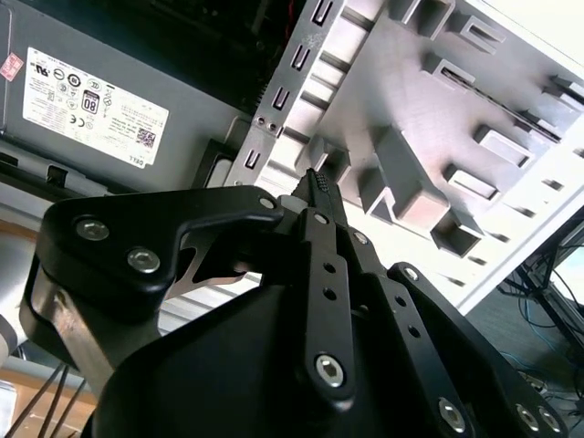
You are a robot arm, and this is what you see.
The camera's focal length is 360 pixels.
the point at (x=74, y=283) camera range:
7.3 cm.
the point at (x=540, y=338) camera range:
168.2 cm.
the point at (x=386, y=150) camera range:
34.2 cm.
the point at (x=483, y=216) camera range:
40.7 cm.
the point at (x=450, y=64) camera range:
30.2 cm.
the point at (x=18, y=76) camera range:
19.6 cm.
